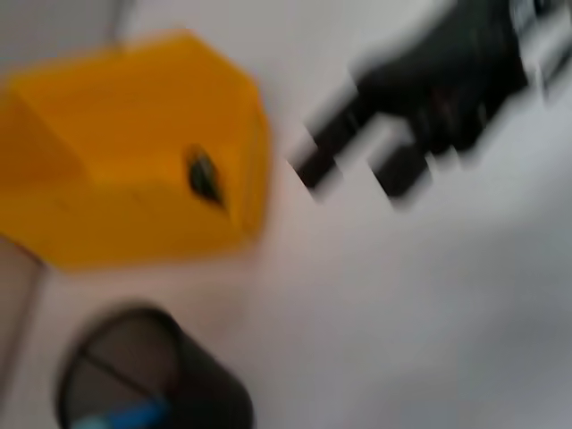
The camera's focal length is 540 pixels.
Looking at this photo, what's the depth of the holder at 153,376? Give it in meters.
Roughly 0.371 meters.
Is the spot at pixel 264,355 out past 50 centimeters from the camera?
nope
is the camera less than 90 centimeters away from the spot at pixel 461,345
yep
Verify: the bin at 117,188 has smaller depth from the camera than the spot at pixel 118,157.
yep
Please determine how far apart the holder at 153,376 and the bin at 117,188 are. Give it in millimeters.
They're about 130 millimeters apart.
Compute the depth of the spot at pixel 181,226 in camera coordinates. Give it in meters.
Maybe 0.402 meters.
